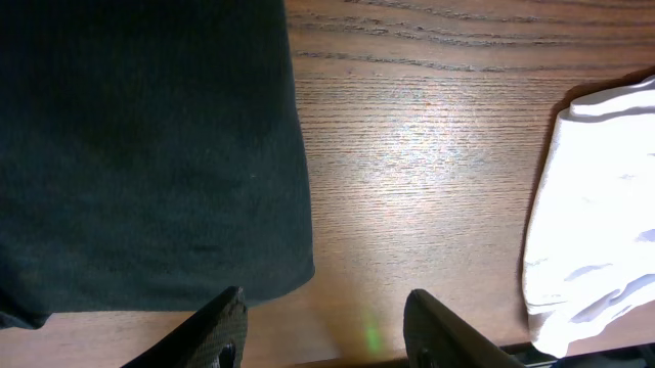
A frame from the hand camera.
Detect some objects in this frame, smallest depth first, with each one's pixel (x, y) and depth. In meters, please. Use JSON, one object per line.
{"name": "black cloth", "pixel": [151, 151], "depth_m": 0.132}
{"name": "white cloth", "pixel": [590, 255], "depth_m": 0.221}

